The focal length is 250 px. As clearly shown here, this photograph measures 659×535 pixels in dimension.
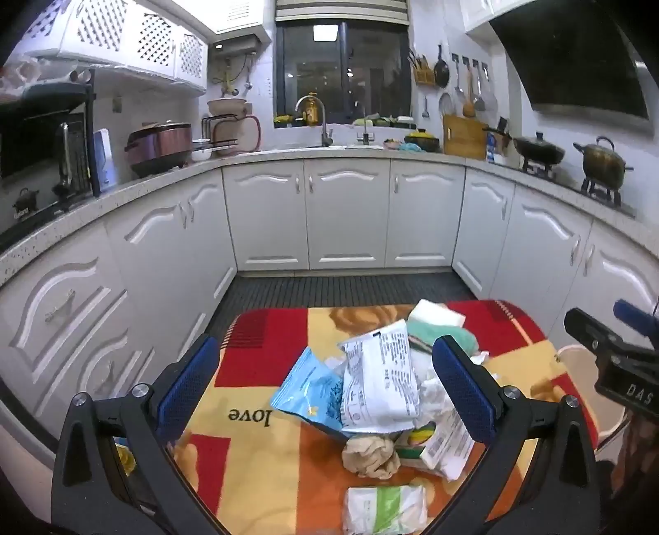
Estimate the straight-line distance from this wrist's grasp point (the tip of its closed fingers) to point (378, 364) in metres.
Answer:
0.135

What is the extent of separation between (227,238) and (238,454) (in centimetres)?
132.1

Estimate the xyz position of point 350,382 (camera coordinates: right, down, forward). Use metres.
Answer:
(0.026, 0.120, 0.248)

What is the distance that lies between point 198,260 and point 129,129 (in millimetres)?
849

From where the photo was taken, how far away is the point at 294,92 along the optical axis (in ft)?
5.348

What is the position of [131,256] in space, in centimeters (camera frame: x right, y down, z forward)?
(-56.5, -3.6, 58.0)

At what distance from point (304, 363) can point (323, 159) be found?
46.87 inches

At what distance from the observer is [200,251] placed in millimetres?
1053

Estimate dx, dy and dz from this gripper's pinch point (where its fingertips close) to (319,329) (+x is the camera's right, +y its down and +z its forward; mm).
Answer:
(-10, 66, 285)

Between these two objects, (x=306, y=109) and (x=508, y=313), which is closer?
(x=508, y=313)

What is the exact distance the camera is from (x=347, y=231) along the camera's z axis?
1.447 meters

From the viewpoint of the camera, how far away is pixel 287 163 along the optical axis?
4.112ft

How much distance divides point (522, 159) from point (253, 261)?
1757 millimetres

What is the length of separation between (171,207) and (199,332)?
1.816 feet

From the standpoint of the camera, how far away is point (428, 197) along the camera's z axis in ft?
4.381

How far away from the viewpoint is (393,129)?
162.3cm

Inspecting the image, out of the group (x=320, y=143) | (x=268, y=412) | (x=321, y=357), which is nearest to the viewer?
(x=268, y=412)

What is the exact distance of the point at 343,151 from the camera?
1.211 m

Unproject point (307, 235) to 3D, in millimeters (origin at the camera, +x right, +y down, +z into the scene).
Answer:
(-108, -193, 1455)

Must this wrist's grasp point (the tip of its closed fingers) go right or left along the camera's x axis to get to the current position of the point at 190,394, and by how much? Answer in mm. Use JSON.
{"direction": "left", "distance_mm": 50}

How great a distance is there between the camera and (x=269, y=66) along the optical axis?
139.9 centimetres

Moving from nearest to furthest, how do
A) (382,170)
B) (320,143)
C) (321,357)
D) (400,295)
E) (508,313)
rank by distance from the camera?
1. (321,357)
2. (508,313)
3. (382,170)
4. (400,295)
5. (320,143)

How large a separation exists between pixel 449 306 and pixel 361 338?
0.262 meters

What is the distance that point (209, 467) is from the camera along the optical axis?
0.648ft

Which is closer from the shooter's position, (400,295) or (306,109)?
(400,295)

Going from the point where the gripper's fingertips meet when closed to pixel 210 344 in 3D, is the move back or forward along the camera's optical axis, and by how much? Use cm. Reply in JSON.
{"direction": "back", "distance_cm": 3.1}

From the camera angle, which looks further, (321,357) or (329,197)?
(329,197)
